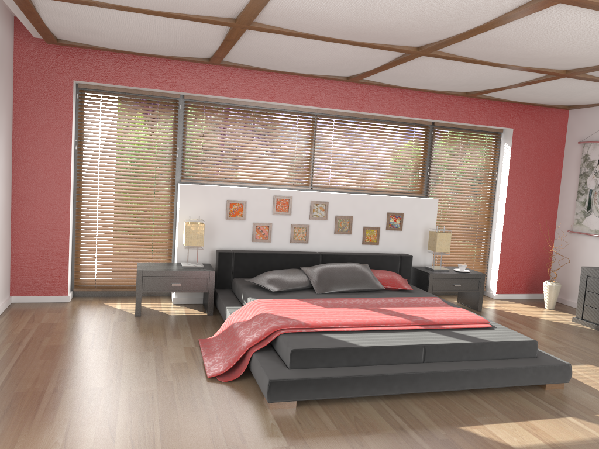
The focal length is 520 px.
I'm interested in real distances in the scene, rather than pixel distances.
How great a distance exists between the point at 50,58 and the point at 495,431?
15.4 ft

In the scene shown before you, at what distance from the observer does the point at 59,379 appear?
127 inches

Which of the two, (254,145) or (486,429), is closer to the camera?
(486,429)

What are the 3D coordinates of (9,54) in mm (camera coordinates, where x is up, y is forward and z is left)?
(1476, 4491, 2515)

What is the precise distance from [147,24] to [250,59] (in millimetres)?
1117

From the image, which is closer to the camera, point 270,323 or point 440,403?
point 440,403

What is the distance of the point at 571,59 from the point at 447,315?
6.83ft

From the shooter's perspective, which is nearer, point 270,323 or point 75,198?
point 270,323

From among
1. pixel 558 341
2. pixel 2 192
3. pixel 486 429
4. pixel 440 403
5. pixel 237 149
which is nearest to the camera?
pixel 486 429

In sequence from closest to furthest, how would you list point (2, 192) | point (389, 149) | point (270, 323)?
point (270, 323) → point (2, 192) → point (389, 149)

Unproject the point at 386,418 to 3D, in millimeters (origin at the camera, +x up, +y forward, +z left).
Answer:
(-1126, 3003, -503)

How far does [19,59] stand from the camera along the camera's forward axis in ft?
15.3

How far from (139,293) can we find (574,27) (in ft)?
12.8

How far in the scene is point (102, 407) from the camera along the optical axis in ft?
9.52

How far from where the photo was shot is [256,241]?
5374 mm

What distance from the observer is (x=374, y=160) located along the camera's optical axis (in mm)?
6040

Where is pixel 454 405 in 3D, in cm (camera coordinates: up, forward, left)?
(-113, 325, -97)

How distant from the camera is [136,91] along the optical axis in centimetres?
513

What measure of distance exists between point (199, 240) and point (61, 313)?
4.47 ft

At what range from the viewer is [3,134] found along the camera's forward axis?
4.42 metres

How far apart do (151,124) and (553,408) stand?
14.1 feet

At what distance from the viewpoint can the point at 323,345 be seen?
3.28 metres

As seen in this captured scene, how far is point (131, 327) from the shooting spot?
4.37 metres
